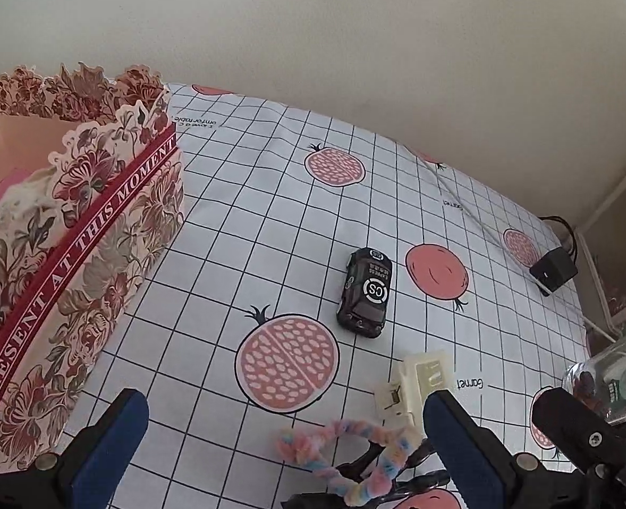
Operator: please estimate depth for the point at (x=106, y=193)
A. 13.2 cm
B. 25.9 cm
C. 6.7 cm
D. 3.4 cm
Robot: A. 13.2 cm
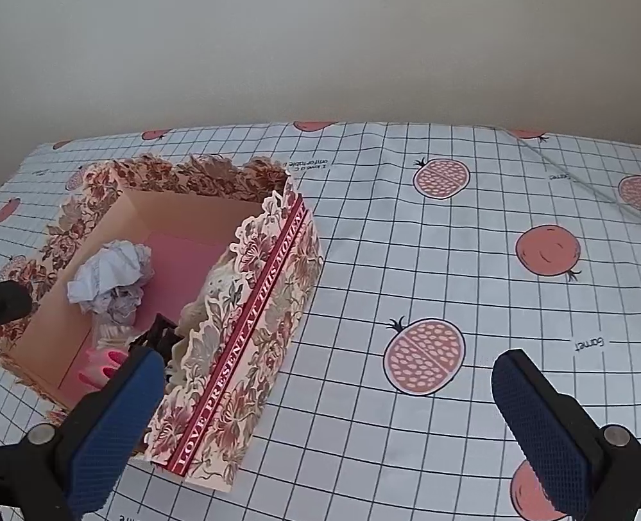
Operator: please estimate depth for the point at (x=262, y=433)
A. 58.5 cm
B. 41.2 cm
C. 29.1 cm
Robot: C. 29.1 cm
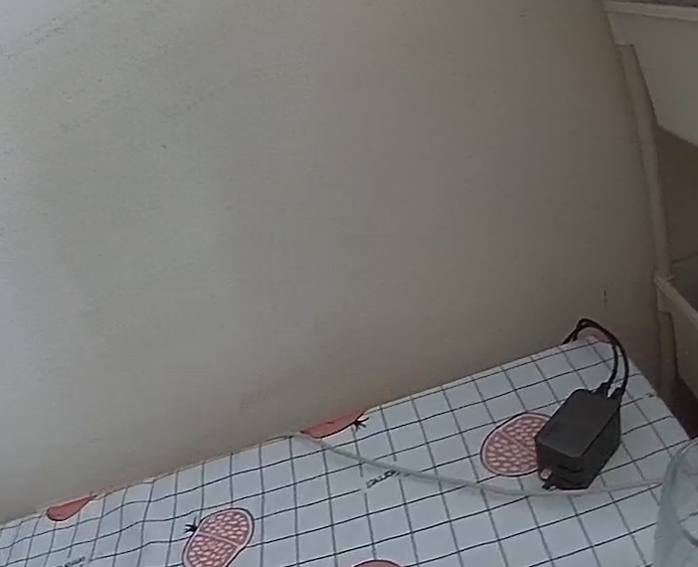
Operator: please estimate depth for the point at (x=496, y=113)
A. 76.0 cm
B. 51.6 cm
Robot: B. 51.6 cm
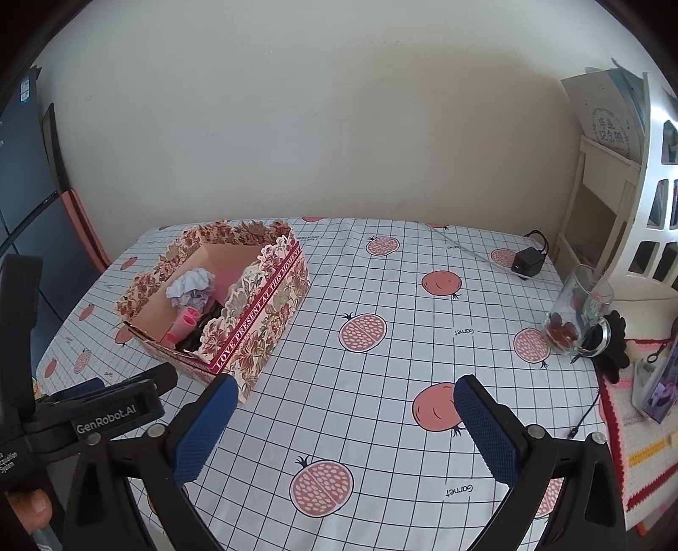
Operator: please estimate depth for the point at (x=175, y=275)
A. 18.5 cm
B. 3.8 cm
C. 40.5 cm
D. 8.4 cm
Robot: C. 40.5 cm
